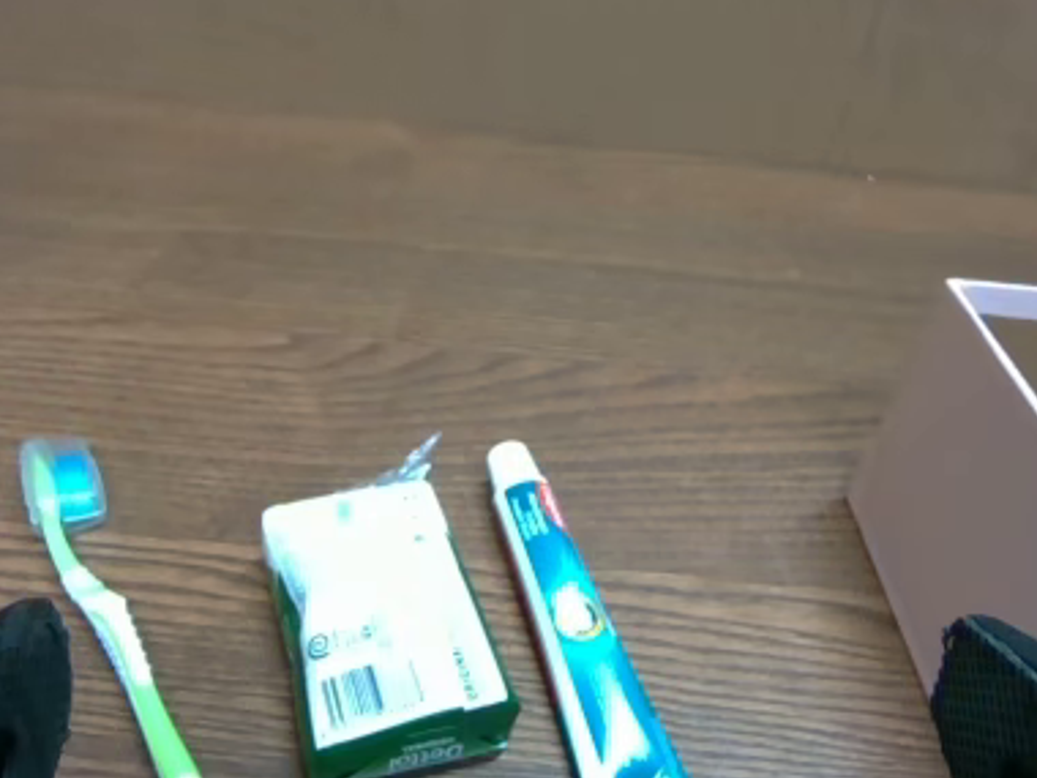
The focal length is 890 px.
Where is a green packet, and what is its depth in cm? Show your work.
Pixel: (407, 702)
Edges: (287, 652), (482, 611)
Apparent size = √((482 − 287)² + (652 − 611)²) = 199 px
True size ≈ 5.5 cm
Distance = focal length × true size / apparent size = 890 × 5.5 / 199 = 24.6 cm
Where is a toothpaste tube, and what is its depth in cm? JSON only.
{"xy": [620, 716], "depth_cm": 24.8}
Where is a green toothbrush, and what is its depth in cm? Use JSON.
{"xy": [61, 479], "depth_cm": 30.2}
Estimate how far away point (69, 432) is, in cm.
33.3
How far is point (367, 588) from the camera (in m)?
0.256
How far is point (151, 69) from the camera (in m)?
0.576
